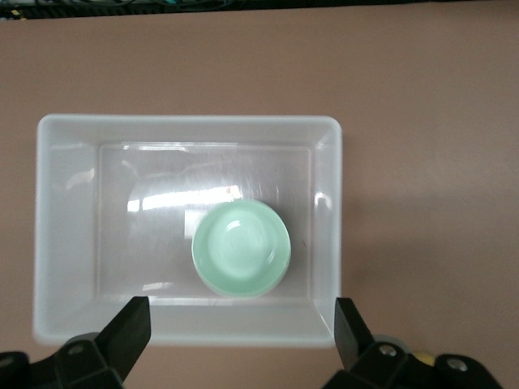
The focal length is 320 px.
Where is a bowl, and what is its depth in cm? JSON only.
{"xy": [241, 248], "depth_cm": 42.9}
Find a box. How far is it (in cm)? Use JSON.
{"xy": [64, 234], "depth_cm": 36.7}
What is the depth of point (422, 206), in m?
0.432
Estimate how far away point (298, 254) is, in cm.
43.1
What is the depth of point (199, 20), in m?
0.434
